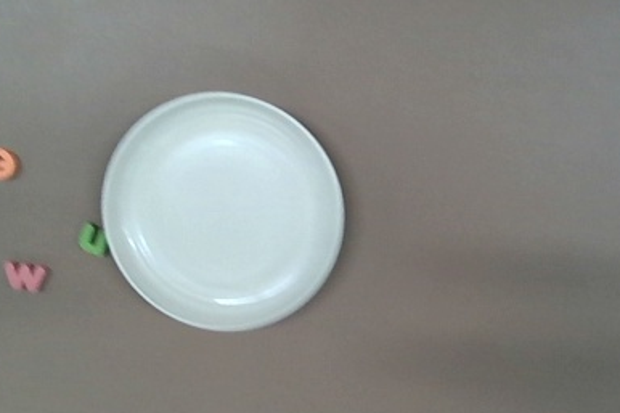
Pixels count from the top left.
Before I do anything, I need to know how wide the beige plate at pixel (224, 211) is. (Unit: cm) 20.1 centimetres
